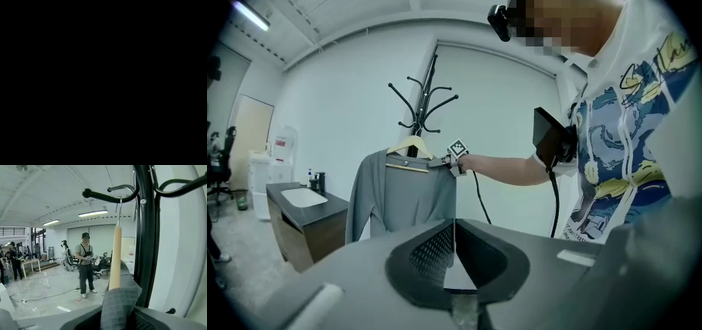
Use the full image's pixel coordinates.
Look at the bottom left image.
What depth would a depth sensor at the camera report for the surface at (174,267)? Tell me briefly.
It's 0.31 metres away.
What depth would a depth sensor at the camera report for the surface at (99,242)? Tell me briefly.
It's 4.45 metres away.
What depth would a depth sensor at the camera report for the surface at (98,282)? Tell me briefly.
It's 2.63 metres away.
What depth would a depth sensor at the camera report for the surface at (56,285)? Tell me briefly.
It's 2.38 metres away.
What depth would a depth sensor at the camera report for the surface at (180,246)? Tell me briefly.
It's 0.29 metres away.
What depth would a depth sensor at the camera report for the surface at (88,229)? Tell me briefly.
It's 4.69 metres away.
